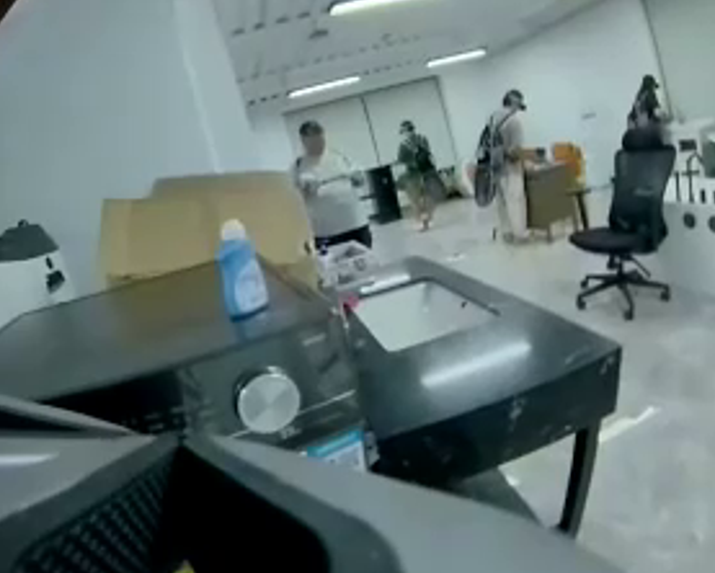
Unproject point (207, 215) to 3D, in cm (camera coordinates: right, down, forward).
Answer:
(-37.0, -18.0, 92.7)

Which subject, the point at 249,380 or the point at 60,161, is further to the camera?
the point at 60,161

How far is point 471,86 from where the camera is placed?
17.402 ft

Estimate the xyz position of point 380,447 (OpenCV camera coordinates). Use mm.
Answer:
(48, 264, 660)

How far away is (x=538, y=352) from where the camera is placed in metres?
0.81

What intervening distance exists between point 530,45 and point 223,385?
22.262 feet

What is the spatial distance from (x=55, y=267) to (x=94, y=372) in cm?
112.2

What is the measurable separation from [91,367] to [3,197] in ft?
4.56

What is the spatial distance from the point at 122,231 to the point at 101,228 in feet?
0.20

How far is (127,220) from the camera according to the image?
869mm

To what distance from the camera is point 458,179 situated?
5.60 m

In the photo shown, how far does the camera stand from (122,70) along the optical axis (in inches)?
45.51

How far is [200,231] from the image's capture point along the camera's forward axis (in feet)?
2.98

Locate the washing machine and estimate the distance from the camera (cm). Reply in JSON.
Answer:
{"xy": [130, 336], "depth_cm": 42.6}

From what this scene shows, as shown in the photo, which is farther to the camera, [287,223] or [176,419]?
[287,223]

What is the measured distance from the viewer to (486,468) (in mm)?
739

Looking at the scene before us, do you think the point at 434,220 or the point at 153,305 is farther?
the point at 434,220

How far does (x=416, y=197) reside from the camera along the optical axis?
17.745ft
